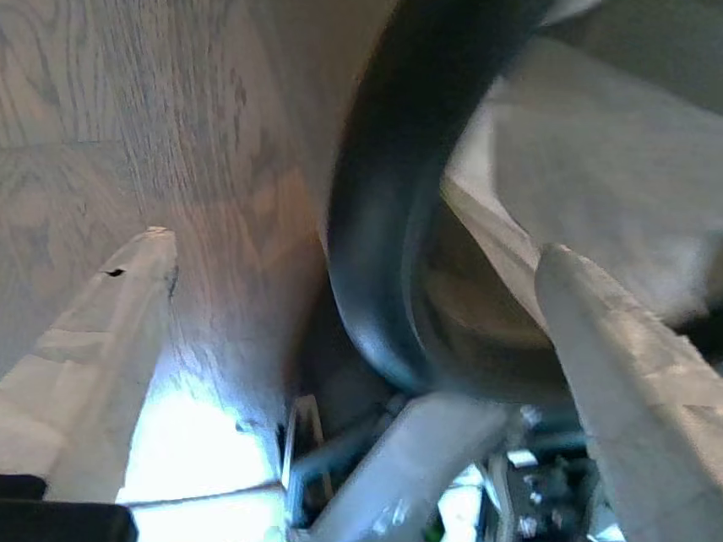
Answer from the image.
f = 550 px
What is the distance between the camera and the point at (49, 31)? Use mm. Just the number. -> 371
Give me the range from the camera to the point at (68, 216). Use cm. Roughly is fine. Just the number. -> 49
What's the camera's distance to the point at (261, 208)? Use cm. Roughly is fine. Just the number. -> 54
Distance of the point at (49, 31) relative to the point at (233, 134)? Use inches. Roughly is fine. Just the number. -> 6
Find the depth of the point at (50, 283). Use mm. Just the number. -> 537
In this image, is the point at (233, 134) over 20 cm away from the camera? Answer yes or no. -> yes
